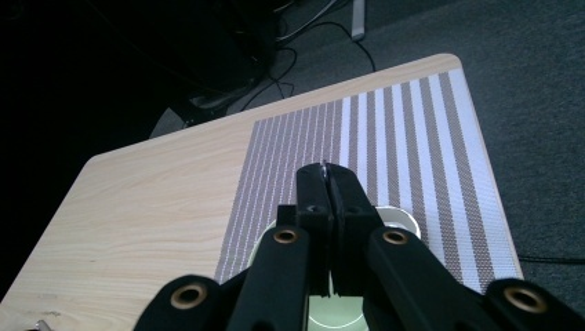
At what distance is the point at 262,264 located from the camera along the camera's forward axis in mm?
61

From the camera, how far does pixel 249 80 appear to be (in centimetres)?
183.8

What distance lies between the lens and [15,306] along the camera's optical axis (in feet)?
1.712

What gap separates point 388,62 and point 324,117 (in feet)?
3.875

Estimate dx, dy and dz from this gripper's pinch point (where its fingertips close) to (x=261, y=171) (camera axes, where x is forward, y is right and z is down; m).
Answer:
(0.309, -0.051, -0.001)

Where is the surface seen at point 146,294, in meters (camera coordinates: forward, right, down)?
(0.396, -0.192, 0.170)

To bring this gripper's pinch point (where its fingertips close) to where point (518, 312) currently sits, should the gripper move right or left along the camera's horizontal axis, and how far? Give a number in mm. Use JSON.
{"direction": "right", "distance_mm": 29}

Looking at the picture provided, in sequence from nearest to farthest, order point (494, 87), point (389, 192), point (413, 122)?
point (389, 192) → point (413, 122) → point (494, 87)

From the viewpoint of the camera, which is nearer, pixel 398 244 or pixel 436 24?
pixel 398 244

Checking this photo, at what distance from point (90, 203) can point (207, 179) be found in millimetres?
310

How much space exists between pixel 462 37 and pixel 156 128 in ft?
5.463

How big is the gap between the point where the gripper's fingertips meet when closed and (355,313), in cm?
19.5

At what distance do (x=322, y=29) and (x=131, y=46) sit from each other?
1.127 meters

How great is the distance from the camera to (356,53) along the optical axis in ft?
5.369

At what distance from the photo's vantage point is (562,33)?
108.5cm

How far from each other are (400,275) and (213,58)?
1.762 metres

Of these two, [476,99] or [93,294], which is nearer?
[93,294]

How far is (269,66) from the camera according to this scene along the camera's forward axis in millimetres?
1960

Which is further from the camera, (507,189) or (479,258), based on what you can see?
(507,189)

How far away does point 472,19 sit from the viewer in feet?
4.356

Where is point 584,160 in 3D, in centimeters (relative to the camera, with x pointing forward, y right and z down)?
(83.8, 82.3, -1.7)

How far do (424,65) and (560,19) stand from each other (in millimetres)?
1186

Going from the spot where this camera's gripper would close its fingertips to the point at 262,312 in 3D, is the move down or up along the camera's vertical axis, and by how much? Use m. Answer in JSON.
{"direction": "down", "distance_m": 0.016}

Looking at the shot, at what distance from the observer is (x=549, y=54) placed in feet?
3.491

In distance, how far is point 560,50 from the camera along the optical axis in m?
1.053

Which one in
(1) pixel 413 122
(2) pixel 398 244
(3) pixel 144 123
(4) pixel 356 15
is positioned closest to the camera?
(2) pixel 398 244

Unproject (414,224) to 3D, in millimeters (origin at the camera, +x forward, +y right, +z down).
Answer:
(270, 111, 52)
